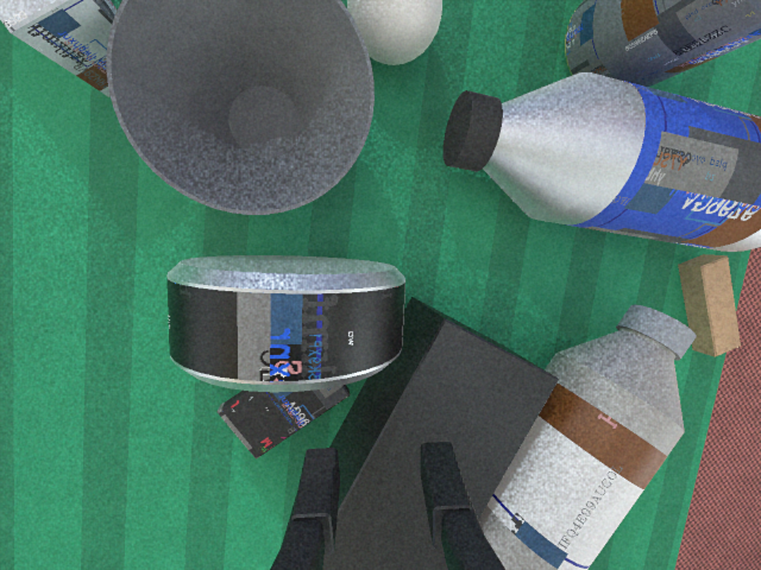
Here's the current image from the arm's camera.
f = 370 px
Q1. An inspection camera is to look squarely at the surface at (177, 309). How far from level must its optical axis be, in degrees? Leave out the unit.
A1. 38

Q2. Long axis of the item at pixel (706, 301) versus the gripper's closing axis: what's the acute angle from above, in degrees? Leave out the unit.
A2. 74

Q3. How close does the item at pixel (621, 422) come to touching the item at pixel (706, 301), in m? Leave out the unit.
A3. 0.04

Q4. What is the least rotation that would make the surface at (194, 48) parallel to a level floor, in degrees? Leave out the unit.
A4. 58

